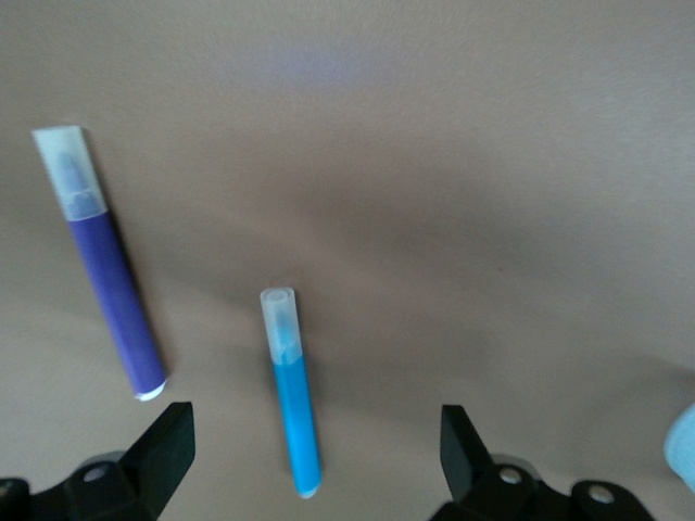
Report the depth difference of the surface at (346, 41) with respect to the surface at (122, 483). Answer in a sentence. Compared with the surface at (122, 483), the surface at (346, 41) is farther from the lens by 4.9 cm.
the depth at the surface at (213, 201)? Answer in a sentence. In camera coordinates, the surface at (213, 201) has a depth of 17.7 cm.
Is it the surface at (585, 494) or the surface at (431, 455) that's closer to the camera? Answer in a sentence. Comparing how far the surface at (585, 494) and the surface at (431, 455) are from the camera, the nearer is the surface at (585, 494).
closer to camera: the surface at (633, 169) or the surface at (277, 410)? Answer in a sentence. Comparing the surface at (633, 169) and the surface at (277, 410), the smaller distance from the camera belongs to the surface at (633, 169).
